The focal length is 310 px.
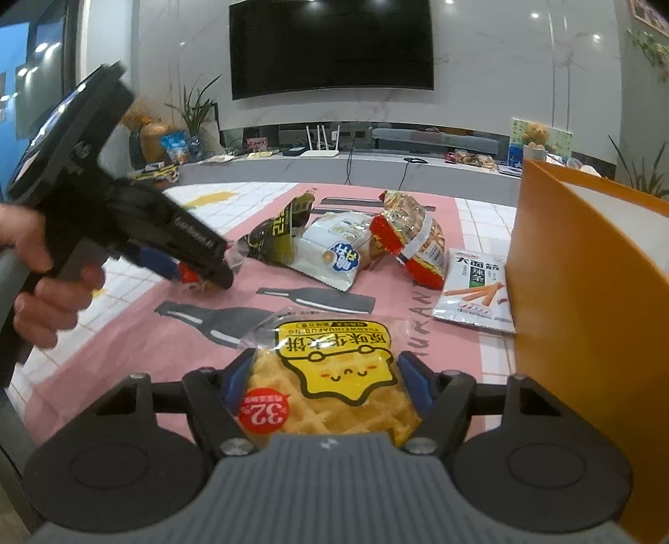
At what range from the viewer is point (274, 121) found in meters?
1.720

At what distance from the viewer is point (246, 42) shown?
1393 millimetres

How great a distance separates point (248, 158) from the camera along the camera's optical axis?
1656 mm

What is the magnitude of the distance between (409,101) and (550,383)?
1.680m

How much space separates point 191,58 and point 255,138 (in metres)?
0.814

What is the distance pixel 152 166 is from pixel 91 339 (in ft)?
6.472

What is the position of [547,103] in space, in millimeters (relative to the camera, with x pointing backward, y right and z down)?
(-1148, 1139, -939)

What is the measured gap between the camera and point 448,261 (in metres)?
0.278

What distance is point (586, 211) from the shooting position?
0.313 ft

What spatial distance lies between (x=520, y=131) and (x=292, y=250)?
1.620 meters

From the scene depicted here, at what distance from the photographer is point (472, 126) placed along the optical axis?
1.381 meters

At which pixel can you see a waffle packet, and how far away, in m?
[330,376], 0.106 m

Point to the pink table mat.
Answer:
[146, 335]

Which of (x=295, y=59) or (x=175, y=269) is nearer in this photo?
(x=175, y=269)

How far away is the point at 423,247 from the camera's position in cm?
24.1

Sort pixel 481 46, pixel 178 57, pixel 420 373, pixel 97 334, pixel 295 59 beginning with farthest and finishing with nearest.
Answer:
pixel 178 57
pixel 295 59
pixel 481 46
pixel 97 334
pixel 420 373

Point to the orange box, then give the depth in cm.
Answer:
(586,301), 9.0 cm

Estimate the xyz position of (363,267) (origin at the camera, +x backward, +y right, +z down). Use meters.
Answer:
(-0.278, 0.029, -0.014)

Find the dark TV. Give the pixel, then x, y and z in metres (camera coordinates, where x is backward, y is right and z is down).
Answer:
(330,46), at (-1.301, 0.002, -1.235)

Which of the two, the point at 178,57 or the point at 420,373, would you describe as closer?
the point at 420,373

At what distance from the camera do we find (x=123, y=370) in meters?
0.174
